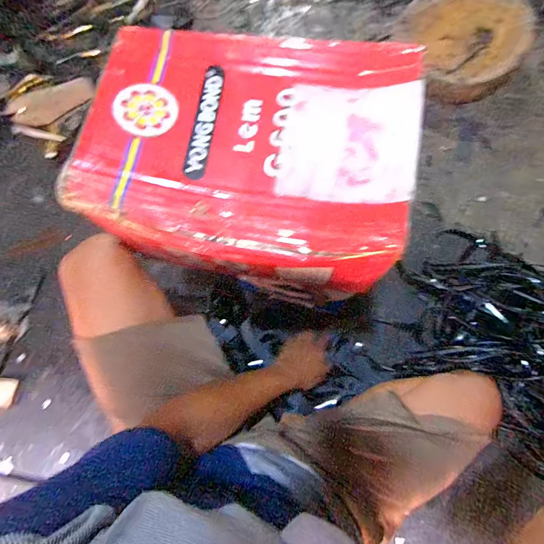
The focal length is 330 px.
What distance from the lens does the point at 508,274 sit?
697mm

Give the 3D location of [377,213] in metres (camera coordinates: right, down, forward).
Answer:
(0.098, -0.055, 0.311)

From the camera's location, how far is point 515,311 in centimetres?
66.1

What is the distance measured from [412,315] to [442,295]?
0.08 metres

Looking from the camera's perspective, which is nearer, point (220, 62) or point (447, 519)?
point (220, 62)

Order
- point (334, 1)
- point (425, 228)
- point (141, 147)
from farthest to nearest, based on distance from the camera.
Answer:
1. point (334, 1)
2. point (425, 228)
3. point (141, 147)

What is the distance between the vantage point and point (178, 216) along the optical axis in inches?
13.28

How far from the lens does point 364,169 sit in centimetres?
32.9

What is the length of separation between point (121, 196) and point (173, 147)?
3.05 inches

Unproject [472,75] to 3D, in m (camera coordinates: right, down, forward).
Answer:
(0.535, -0.527, 0.883)

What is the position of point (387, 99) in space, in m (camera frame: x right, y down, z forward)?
(0.119, -0.179, 0.340)

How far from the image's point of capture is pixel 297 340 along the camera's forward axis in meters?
0.65

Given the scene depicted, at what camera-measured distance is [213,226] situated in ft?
1.12

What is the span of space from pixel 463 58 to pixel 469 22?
0.12m

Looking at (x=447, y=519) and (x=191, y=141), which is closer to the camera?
(x=191, y=141)

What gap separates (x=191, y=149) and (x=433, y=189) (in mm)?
721

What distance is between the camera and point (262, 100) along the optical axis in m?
0.36

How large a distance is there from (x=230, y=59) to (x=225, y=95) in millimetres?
45

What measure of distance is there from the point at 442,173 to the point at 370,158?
2.219ft

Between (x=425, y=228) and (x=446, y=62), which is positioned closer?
(x=425, y=228)

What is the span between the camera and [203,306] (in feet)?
1.80

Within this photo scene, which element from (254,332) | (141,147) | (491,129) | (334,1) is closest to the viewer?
(141,147)

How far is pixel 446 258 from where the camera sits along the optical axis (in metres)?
0.75
